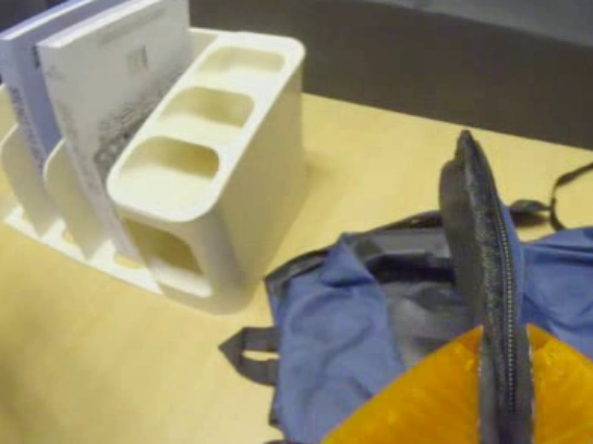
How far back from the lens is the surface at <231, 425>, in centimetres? That's 40.2 cm.
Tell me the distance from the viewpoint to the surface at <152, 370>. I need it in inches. Looks like 17.7 in.
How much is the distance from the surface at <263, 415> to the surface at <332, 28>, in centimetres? It comes to 59.3 cm.
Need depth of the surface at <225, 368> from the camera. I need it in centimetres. Somewhere near 44.5 cm.
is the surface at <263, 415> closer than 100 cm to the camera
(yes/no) Yes.
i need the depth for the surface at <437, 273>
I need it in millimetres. I'd estimate 453 mm.
